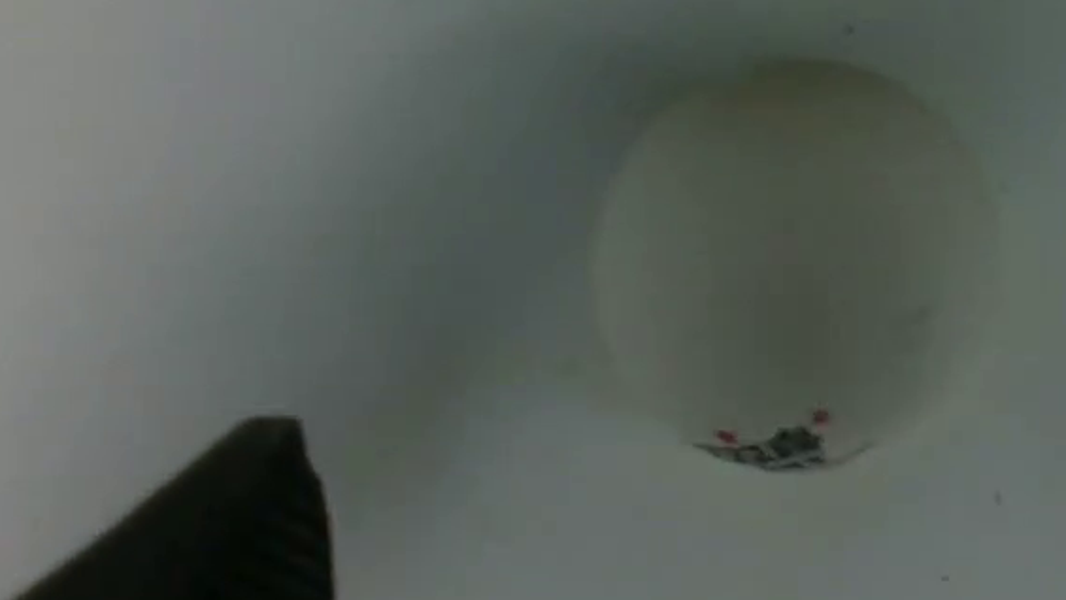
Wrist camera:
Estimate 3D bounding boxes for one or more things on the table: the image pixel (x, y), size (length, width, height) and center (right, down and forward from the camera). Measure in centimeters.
- white ping pong ball: [793, 265], [4.1, 3.7, 3.2], [2.6, -0.2, 17.3] cm

